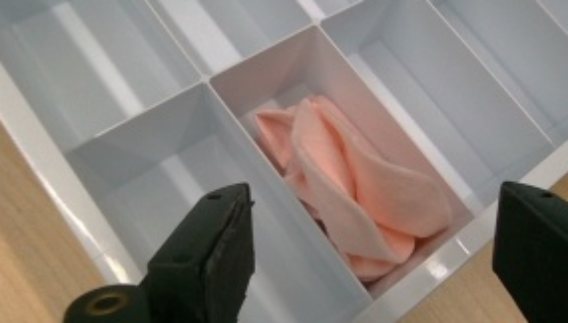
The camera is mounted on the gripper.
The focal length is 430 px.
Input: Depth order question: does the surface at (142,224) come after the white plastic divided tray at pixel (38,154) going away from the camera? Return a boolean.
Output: True
